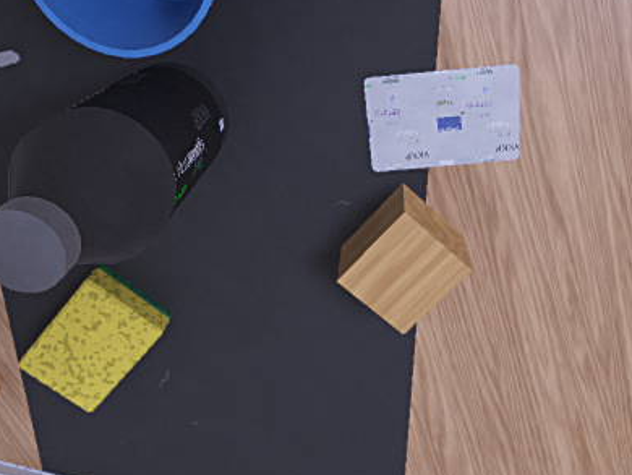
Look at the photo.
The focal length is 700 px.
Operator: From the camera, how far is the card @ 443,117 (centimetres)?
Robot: 40.0 centimetres
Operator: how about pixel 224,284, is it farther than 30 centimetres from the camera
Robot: yes
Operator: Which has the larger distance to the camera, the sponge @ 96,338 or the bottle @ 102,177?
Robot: the sponge
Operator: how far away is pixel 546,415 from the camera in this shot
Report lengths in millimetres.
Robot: 473 millimetres
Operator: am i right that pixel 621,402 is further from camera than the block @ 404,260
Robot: yes
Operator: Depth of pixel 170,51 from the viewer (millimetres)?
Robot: 402 millimetres
